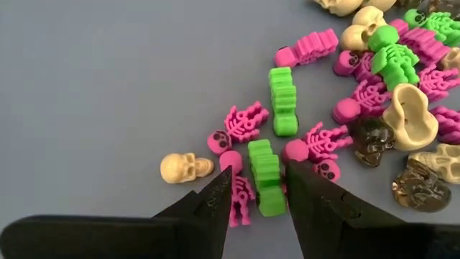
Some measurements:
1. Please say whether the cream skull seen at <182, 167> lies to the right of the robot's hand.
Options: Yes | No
No
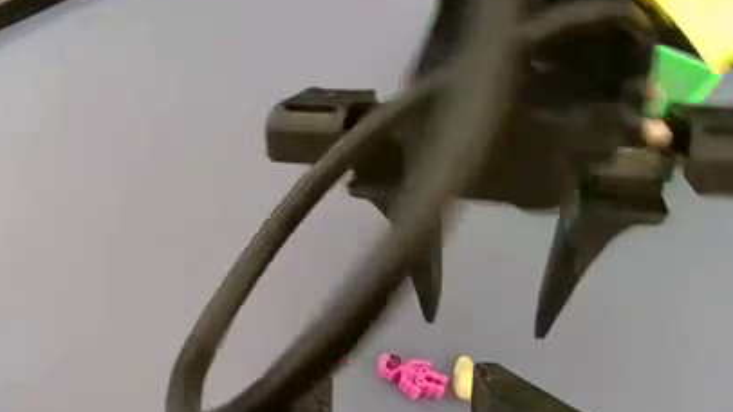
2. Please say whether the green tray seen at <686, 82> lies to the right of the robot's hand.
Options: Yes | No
Yes
